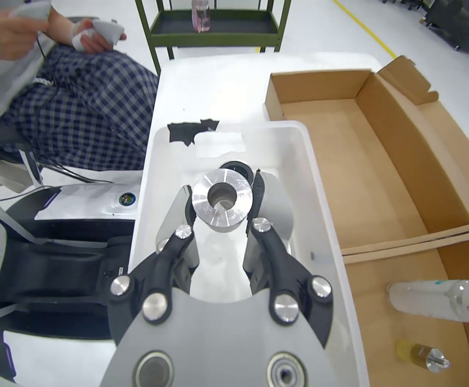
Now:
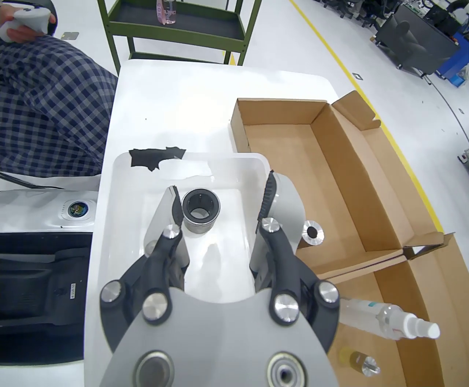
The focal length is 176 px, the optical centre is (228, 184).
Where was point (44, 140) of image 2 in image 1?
[100, 137]
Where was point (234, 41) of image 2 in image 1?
[268, 36]
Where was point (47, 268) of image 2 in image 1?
[99, 252]
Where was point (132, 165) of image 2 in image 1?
[170, 140]
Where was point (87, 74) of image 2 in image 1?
[133, 74]
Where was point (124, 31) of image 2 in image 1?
[164, 41]
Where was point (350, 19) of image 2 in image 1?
[394, 3]
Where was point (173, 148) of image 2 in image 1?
[207, 121]
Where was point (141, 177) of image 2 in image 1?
[179, 153]
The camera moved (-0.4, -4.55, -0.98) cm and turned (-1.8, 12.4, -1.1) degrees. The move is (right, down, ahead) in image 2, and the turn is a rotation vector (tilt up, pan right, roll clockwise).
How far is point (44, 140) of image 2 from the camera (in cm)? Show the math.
In image 1: (100, 137)
Lens distortion: too large to triangulate
Estimated depth ≈ 38.6 cm
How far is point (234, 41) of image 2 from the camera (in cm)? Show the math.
In image 1: (268, 36)
Lens distortion: too large to triangulate
Estimated depth ≈ 80.4 cm
